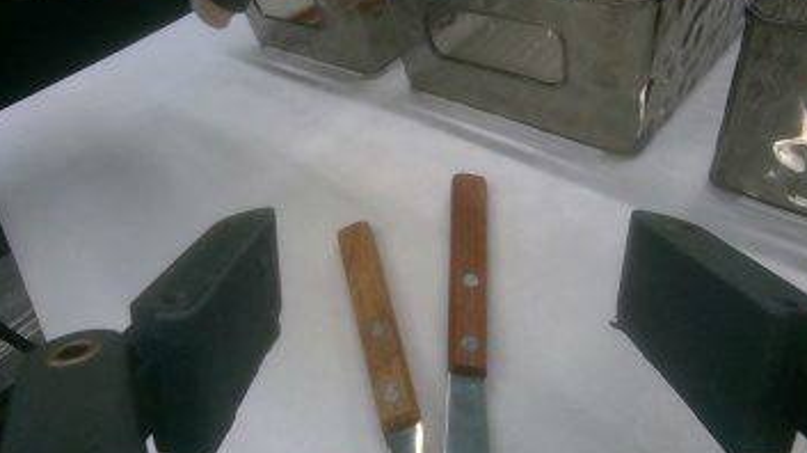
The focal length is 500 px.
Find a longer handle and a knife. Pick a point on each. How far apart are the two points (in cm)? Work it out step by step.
Longer handle: pixel (469, 209), depth ≈ 21.9 cm
Knife: pixel (392, 392), depth ≈ 16.6 cm
Difference in the image plane ≈ 6.9 cm
Depth difference = 21.9 − 16.6 = 5.3 cm
Distance = √(difference in the image plane² + depth difference²) = √(6.9² + 5.3²) = 8.7 cm
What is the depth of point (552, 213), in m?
0.221
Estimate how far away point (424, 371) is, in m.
0.183
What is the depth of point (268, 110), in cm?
34.2
